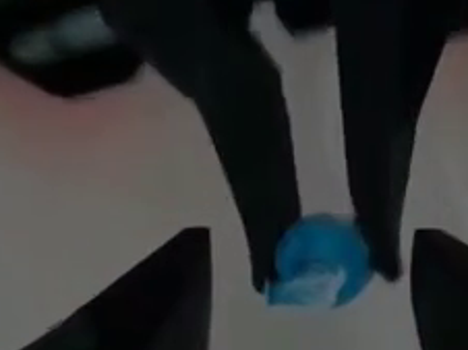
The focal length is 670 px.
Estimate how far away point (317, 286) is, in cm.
13.8
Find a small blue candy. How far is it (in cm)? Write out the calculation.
Location: (324, 259)
Opposite edges: (278, 260), (367, 260)
Span in the image = 367 − 278 = 89 px
True span ≈ 1.9 cm
Depth = focal length × true span ÷ span in the image = 670 × 1.9 ÷ 89 = 14.3 cm
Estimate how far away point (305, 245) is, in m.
0.14
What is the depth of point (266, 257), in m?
0.15
